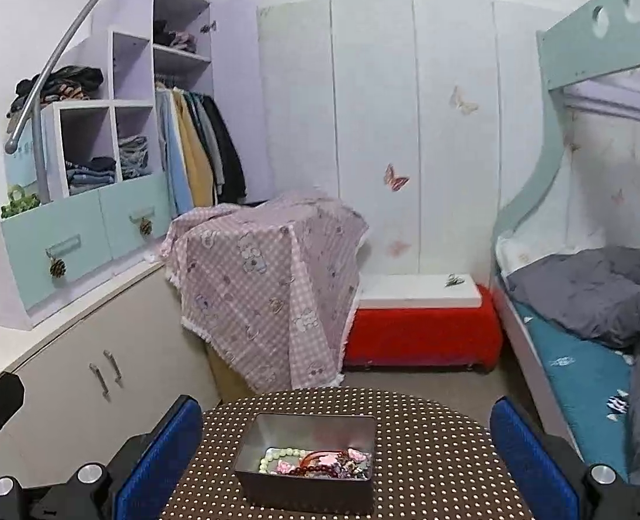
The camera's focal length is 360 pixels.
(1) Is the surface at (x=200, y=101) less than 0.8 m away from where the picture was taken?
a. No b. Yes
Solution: a
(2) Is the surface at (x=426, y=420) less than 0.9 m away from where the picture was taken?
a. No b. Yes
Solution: b
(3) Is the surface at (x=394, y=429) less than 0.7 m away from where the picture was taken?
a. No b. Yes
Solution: b
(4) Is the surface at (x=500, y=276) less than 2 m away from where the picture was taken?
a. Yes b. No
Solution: a
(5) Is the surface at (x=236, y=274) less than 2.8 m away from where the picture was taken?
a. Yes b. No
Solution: a
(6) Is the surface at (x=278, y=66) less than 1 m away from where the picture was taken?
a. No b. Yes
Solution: a
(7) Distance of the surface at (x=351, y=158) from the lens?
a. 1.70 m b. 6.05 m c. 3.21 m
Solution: a
